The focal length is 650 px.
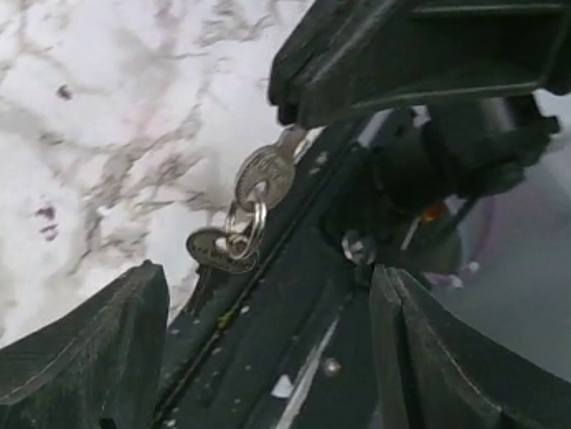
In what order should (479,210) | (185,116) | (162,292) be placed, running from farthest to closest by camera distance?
(479,210) → (185,116) → (162,292)

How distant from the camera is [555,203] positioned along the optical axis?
2.455 feet

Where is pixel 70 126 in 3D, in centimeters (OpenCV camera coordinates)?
(-12.7, -5.2, 38.2)

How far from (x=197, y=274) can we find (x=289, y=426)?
4.32 inches

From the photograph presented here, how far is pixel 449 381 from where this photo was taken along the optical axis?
0.082m

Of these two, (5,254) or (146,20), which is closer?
(5,254)

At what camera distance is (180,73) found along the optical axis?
454 mm

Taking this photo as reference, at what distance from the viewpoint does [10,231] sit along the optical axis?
1.108 ft

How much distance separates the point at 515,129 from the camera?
17.14 inches

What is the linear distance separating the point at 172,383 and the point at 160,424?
0.92 inches

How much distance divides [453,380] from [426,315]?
2.7cm

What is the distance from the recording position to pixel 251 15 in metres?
0.526

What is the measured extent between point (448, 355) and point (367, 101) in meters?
0.079

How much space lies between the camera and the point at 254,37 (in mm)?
518

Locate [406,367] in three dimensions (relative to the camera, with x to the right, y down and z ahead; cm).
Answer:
(2.0, 2.6, 10.9)

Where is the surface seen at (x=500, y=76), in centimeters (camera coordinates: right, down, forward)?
(5.9, -3.8, 17.6)

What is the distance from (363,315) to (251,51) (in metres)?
0.222

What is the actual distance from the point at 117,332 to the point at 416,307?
0.169 feet

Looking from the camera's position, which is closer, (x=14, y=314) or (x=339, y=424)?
(x=14, y=314)

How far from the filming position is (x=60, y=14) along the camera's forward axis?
406 mm

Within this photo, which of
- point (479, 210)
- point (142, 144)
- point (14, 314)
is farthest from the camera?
point (479, 210)

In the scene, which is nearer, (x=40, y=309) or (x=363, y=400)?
(x=40, y=309)

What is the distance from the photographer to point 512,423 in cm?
6.1
